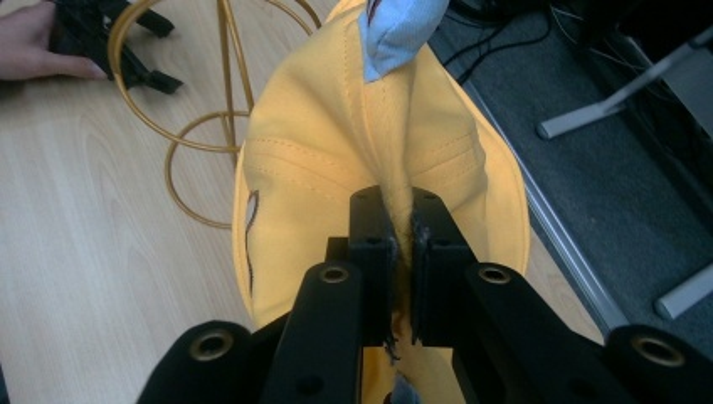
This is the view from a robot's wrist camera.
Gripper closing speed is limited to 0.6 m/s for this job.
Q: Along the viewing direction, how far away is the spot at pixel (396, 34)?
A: about 8.9 cm
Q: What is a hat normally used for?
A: Covering the head, often for shade.
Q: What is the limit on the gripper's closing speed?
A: 0.6 m/s
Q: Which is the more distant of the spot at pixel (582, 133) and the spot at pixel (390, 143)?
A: the spot at pixel (582, 133)
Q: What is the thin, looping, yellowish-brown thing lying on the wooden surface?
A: A cable or cord.
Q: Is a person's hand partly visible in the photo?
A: Yes, at the upper left.
